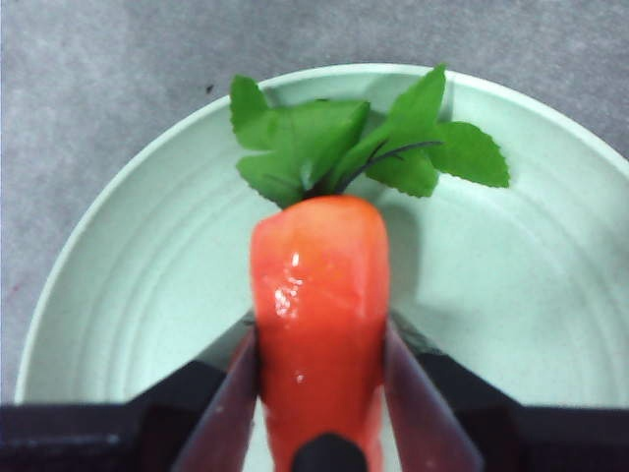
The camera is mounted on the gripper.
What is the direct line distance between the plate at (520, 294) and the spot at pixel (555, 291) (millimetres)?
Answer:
Looks like 10 mm.
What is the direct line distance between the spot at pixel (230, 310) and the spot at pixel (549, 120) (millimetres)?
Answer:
Looks like 115 mm.
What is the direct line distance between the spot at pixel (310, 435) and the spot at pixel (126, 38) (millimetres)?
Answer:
Looks like 178 mm.
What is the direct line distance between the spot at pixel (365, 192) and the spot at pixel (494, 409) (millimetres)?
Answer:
Looks like 99 mm.
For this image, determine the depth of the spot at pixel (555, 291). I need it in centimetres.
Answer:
It's 13.7 cm away.
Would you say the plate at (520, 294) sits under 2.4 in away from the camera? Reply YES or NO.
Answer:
NO
